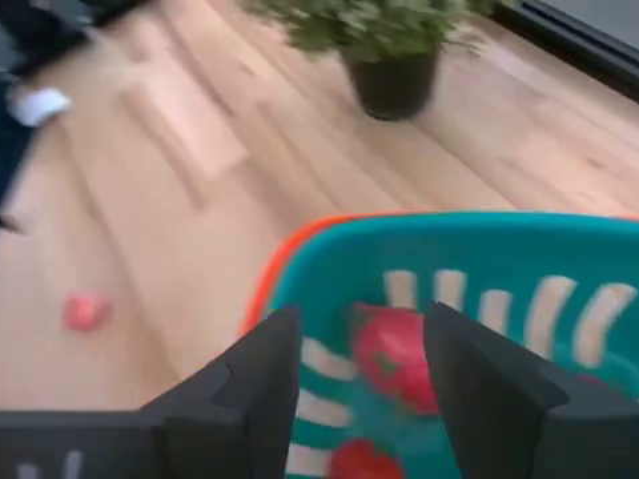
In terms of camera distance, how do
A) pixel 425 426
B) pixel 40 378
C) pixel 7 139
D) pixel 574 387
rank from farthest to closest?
pixel 7 139
pixel 40 378
pixel 425 426
pixel 574 387

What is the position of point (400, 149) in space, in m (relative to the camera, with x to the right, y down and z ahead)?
(0.064, -0.071, 0.341)

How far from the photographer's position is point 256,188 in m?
0.35

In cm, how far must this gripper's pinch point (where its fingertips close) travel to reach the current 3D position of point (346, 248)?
10.2

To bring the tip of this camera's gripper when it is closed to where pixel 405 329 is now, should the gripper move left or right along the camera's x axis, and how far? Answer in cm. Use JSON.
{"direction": "right", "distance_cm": 3.2}

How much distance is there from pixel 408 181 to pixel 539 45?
0.17 m

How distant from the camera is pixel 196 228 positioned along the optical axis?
34.5 centimetres

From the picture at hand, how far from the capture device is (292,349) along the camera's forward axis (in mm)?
86

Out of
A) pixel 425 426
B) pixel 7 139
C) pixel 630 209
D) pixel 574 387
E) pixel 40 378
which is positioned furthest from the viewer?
pixel 7 139

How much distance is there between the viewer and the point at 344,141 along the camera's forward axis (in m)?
0.36

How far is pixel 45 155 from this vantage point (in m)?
0.43

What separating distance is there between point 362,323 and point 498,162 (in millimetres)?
170

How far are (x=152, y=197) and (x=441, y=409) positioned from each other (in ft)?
1.10

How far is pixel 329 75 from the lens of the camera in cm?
40.1

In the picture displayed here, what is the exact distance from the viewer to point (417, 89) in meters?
0.33

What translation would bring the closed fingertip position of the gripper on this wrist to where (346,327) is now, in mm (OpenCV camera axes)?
(3, 32, 138)

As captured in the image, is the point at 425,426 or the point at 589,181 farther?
the point at 589,181

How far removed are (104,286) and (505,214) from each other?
295mm

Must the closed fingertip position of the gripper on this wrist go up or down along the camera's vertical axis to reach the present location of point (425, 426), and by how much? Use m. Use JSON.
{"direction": "down", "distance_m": 0.084}

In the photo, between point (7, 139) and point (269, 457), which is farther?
point (7, 139)

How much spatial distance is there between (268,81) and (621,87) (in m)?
0.29

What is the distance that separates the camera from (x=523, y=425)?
6.2 centimetres

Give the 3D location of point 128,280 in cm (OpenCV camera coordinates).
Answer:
(-14.8, 3.1, 33.5)

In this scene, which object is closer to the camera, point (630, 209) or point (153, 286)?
point (630, 209)

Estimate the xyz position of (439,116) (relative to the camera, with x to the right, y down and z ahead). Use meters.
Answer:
(0.098, -0.100, 0.348)

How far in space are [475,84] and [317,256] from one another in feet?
0.80

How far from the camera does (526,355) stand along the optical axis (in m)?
0.07
